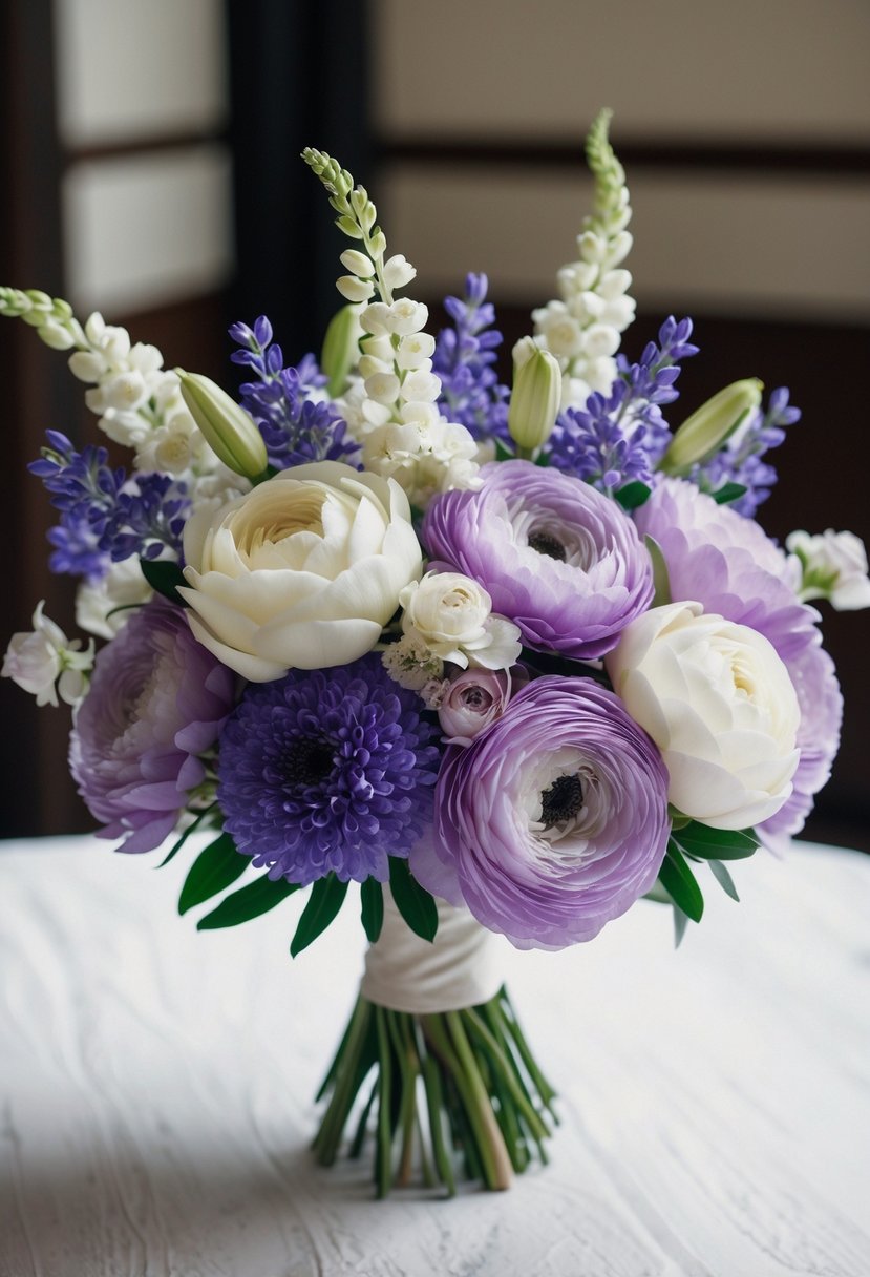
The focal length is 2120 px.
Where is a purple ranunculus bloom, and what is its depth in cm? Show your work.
Pixel: (551, 816)
Edges: (497, 928), (608, 691)
Apparent size = sqrt((608 - 497)**2 + (928 - 691)**2) = 262 px
Real size ~ 8.4 cm
Distance from the camera = focal length * real size / apparent size = 2120 * 8.4 / 262 = 68.0 cm
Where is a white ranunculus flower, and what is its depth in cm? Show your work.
Pixel: (300, 568)
Edges: (193, 630), (409, 509)
Apparent size = sqrt((409 - 193)**2 + (630 - 509)**2) = 248 px
Real size ~ 7.9 cm
Distance from the camera = focal length * real size / apparent size = 2120 * 7.9 / 248 = 67.5 cm
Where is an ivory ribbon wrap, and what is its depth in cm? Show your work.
Pixel: (432, 963)
Edges: (365, 968), (499, 958)
Apparent size = sqrt((499 - 365)**2 + (968 - 958)**2) = 134 px
Real size ~ 4.9 cm
Distance from the camera = focal length * real size / apparent size = 2120 * 4.9 / 134 = 77.5 cm
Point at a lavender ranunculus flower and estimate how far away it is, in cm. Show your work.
Pixel: (761, 604)
Edges: (681, 479), (829, 773)
Apparent size = sqrt((829 - 681)**2 + (773 - 479)**2) = 329 px
Real size ~ 11.4 cm
Distance from the camera = focal length * real size / apparent size = 2120 * 11.4 / 329 = 73.5 cm
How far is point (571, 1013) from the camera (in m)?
0.900
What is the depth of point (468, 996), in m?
0.781
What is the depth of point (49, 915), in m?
0.970
